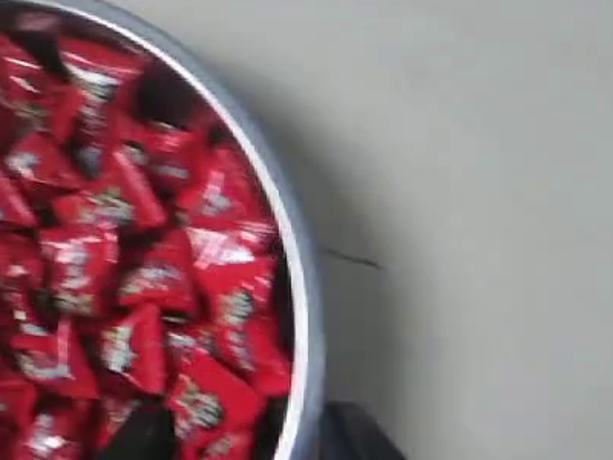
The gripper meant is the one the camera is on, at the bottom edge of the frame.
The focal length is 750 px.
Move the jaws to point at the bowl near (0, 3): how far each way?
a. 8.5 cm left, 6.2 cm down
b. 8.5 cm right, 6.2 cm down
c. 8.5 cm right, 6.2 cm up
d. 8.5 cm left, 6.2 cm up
d

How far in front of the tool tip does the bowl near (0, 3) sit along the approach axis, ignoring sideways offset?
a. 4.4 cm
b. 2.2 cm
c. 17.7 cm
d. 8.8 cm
c

